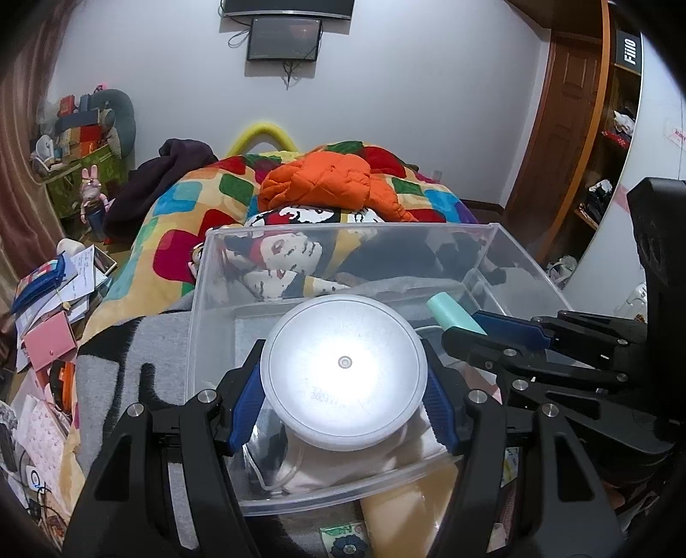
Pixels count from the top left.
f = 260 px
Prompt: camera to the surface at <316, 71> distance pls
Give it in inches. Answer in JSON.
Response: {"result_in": 47.9}

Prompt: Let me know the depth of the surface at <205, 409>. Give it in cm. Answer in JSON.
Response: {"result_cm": 6.5}

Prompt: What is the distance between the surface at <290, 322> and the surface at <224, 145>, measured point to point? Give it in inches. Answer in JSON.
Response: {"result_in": 67.3}

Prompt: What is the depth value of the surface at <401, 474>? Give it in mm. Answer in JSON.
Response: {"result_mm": 74}

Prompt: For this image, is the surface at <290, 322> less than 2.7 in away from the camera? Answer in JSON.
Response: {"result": false}

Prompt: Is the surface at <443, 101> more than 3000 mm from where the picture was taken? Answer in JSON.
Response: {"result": false}

